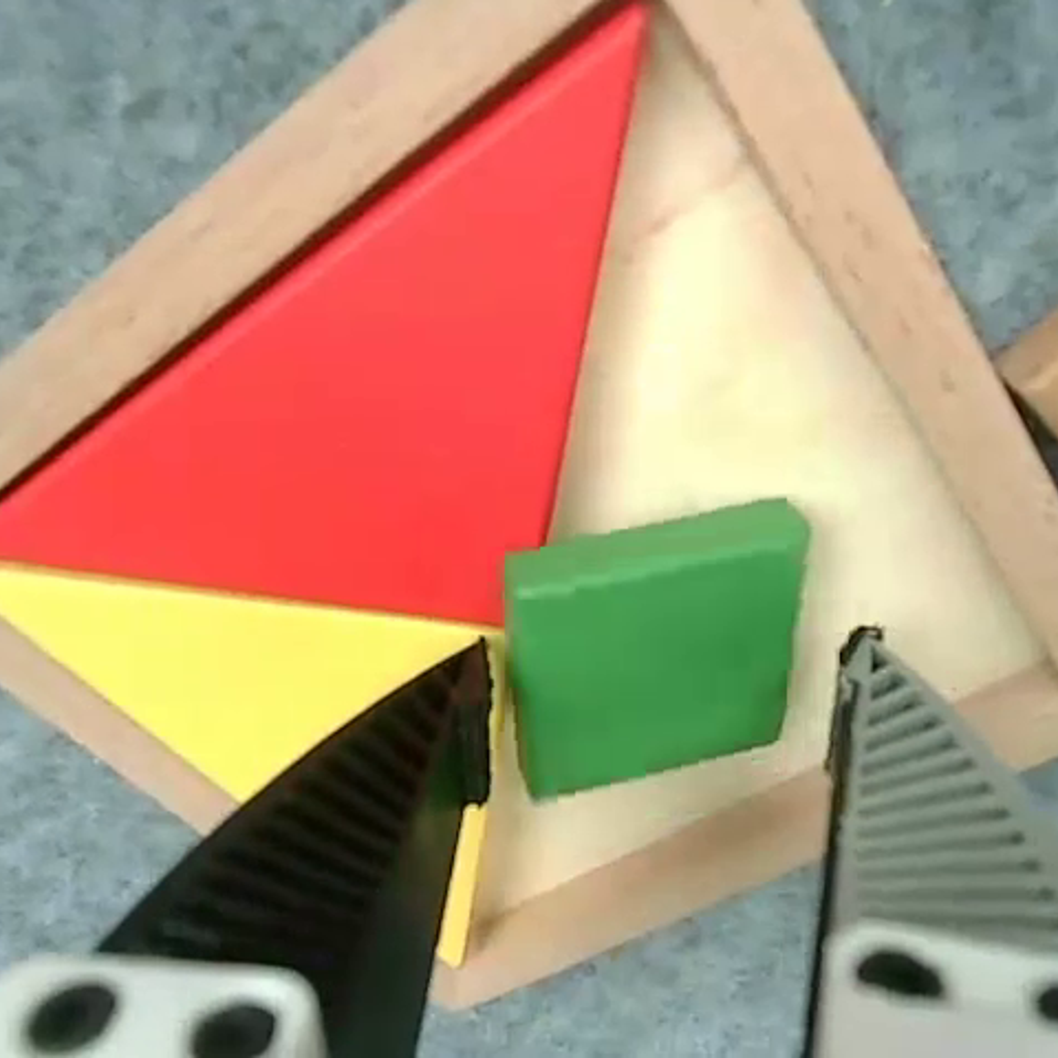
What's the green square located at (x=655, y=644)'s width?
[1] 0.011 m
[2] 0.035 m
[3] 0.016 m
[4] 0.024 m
[2] 0.035 m
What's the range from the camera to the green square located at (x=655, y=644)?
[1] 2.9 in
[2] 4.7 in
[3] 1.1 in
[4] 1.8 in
[2] 4.7 in
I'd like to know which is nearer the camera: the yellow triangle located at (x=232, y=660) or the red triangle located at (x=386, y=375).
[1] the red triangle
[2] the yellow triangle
[1] the red triangle
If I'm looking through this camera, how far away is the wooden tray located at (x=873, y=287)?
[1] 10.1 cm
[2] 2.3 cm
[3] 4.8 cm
[1] 10.1 cm
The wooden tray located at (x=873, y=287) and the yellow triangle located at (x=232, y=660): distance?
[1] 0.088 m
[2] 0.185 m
[1] 0.088 m
